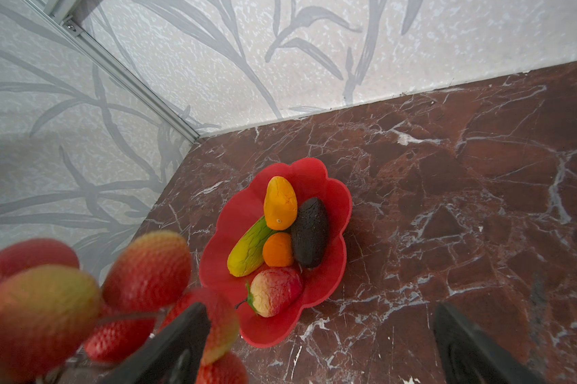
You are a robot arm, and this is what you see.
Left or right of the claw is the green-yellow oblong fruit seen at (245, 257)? left
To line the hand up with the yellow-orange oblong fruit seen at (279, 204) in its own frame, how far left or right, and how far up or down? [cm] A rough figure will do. left by 5 centimetres, down by 8 centimetres
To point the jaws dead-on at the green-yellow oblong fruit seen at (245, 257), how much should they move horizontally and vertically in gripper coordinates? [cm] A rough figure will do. left by 10 centimetres, down by 16 centimetres
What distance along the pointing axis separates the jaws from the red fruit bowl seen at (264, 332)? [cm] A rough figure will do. 10 centimetres
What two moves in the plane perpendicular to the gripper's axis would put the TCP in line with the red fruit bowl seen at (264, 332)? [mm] left by 60 millimetres, down by 180 millimetres
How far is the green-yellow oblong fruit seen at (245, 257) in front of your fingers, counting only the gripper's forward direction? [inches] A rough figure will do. 8 inches
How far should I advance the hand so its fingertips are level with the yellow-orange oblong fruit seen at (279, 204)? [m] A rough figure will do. 0.20 metres
